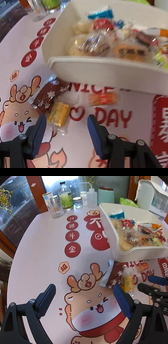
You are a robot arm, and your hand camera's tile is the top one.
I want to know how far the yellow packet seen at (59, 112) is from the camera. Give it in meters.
About 0.167 m
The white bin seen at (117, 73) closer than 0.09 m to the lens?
Nope
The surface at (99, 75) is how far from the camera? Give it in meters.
About 0.157 m
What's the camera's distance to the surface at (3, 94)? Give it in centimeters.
About 22.7 cm
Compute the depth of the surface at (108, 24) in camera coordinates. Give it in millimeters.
About 199 mm
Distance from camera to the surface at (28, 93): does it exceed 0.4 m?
Nope
